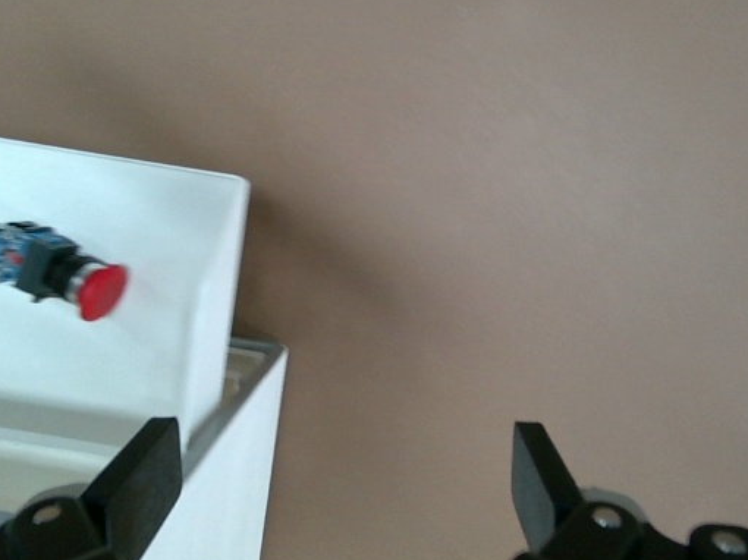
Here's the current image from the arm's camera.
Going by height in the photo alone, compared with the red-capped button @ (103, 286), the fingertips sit lower.
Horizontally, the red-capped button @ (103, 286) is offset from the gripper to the left.
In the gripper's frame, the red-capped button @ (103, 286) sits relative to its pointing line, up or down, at 4mm up.
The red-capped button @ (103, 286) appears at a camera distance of 345mm.
